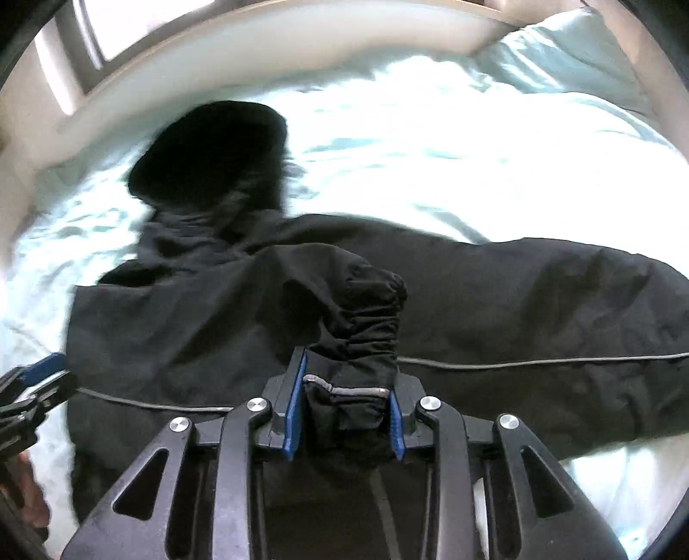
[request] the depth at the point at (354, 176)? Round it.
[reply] 31cm
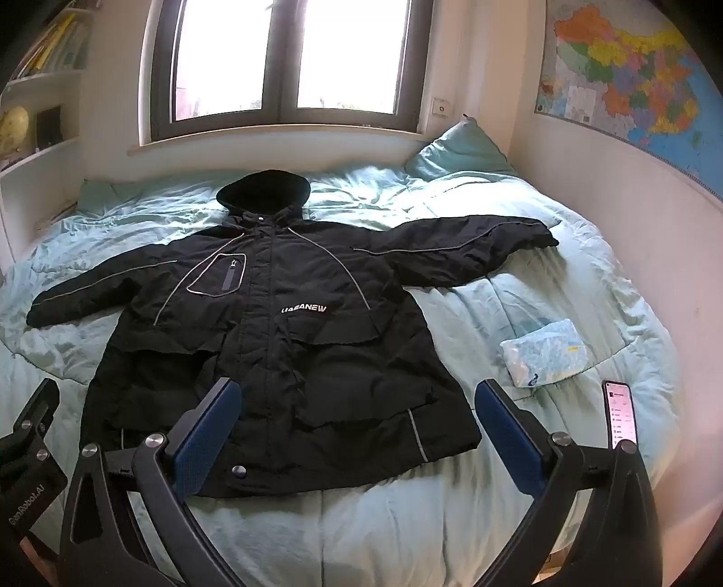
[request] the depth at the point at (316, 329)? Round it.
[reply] 40cm
